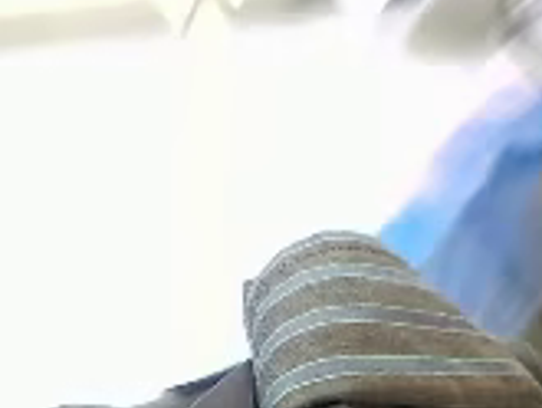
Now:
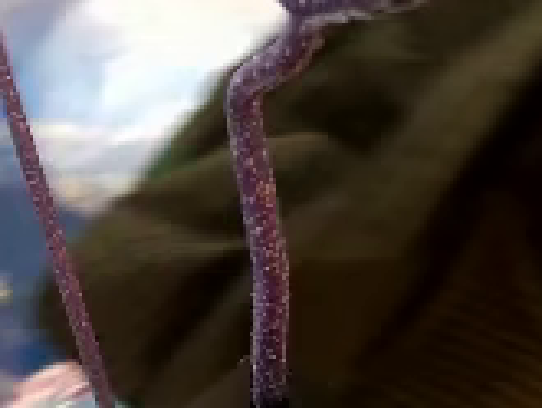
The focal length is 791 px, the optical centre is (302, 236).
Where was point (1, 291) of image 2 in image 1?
out of view
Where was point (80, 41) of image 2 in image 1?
out of view
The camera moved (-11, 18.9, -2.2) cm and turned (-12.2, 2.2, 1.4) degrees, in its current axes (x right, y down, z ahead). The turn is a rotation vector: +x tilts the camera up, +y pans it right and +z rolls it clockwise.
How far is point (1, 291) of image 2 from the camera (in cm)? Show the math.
Same point in image 1: out of view, so can't triangulate
Depth: about 47.1 cm
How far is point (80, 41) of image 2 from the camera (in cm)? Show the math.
Same point in image 1: out of view, so can't triangulate
Depth: about 56.0 cm
